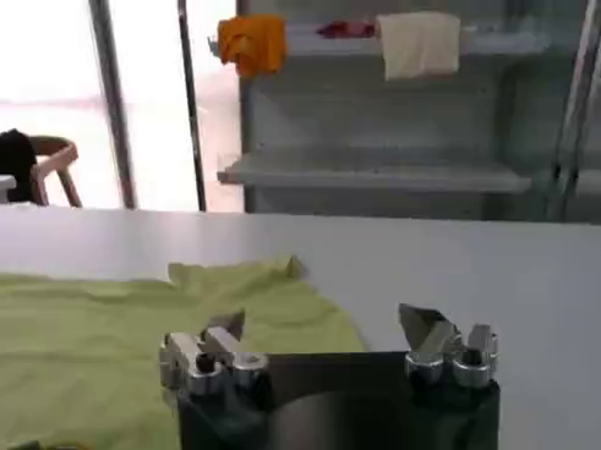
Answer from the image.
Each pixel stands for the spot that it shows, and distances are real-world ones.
the spot at pixel (x=496, y=28) distance from the spot at pixel (x=337, y=140): 2 feet.
camera-to-spot at pixel (x=99, y=121) distance: 6 feet.
the spot at pixel (x=249, y=162)–the spot at pixel (x=99, y=121) distance: 3 feet.
depth reading for the spot at pixel (x=337, y=140): 5 feet.
the spot at pixel (x=249, y=162) vs the spot at pixel (x=577, y=99) farther: The spot at pixel (x=249, y=162).
depth of the spot at pixel (x=496, y=28): 4 feet.
viewer distance to the spot at pixel (x=306, y=76): 5 feet.
the spot at pixel (x=542, y=127) depth from viewpoint: 4 feet.
